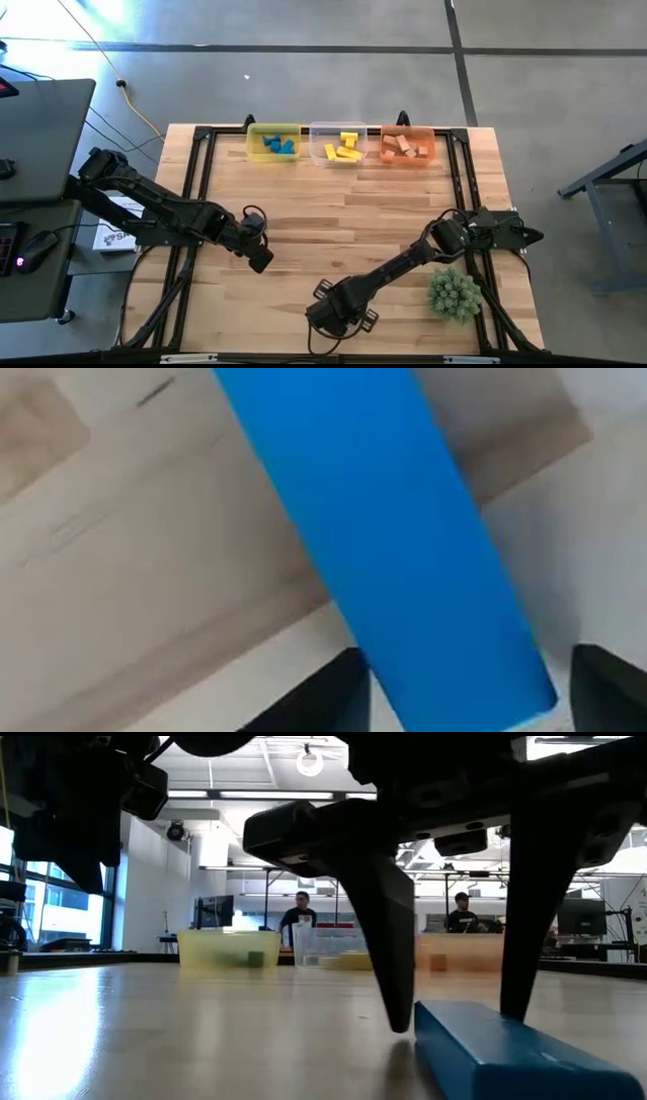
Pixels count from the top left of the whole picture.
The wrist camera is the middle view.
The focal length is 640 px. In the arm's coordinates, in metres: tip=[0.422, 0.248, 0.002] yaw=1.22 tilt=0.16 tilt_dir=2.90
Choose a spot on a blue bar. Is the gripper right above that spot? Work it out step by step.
Blue bar: at (364, 483)
Going straight down, the gripper lands at: (479, 670)
Offset right in the picture ≈ -0.017 m
Offset up in the picture ≈ 0.033 m
Picture right, in the arm's axes = (cos(yaw), sin(yaw)) = (cos(1.22), sin(1.22)) = (0.344, 0.939)
Picture up, in the arm's axes = (-sin(yaw), cos(yaw)) = (-0.939, 0.344)
Move = offset right × picture right + offset up × picture up = -0.017 × (0.344, 0.939) + 0.033 × (-0.939, 0.344) = (-0.037, -0.005) m
New position = tip + move = (0.422, 0.248) + (-0.037, -0.005) = (0.385, 0.243) m
Distance to move = √((-0.037)² + (-0.005)²) = 0.037 m
Lined up (within 0.02 m)? 0.037 ≥ 0.02, so no
